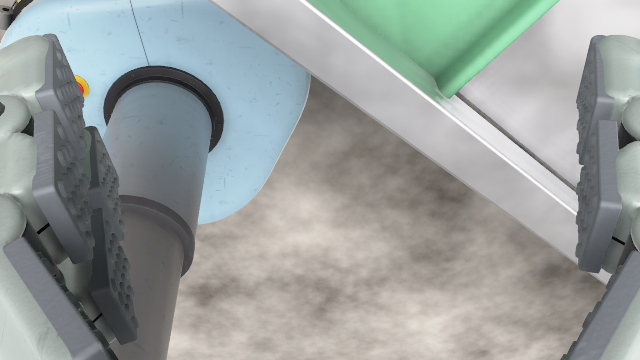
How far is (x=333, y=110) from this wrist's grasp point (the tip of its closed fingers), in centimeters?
118.1

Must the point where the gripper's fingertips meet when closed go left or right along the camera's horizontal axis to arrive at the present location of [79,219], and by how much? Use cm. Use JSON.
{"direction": "left", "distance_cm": 4.4}

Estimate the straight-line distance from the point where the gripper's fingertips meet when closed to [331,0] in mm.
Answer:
126

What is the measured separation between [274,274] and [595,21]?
1437 mm

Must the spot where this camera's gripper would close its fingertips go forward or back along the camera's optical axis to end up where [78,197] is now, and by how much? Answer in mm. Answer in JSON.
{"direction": "back", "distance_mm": 40}

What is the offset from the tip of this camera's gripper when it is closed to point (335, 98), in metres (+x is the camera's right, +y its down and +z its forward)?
(0.031, -0.157, 1.154)

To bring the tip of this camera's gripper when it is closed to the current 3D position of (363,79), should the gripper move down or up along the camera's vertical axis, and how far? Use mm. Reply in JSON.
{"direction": "up", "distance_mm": 22}

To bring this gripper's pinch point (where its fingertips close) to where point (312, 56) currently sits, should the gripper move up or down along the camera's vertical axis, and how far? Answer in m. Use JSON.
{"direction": "up", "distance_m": 0.030}

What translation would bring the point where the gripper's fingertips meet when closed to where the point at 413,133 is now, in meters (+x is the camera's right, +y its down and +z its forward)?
(0.041, 0.000, 0.134)

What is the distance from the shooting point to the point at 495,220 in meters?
1.57

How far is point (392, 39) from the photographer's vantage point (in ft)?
0.92

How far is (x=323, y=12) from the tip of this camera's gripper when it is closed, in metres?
0.10

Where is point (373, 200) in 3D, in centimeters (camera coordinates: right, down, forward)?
(13.5, 5.2, 149.8)

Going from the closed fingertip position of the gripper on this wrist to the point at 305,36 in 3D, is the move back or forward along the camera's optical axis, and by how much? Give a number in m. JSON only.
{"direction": "forward", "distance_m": 0.099}

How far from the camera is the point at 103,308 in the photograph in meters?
0.11

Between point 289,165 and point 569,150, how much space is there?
1.09 meters

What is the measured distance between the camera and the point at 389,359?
1960 mm

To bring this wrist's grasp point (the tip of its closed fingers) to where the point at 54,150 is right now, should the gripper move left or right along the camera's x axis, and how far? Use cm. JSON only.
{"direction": "left", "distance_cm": 4.8}

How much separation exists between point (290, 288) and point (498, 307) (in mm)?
642

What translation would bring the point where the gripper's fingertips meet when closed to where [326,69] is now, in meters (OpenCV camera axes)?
(0.000, -0.026, 0.110)
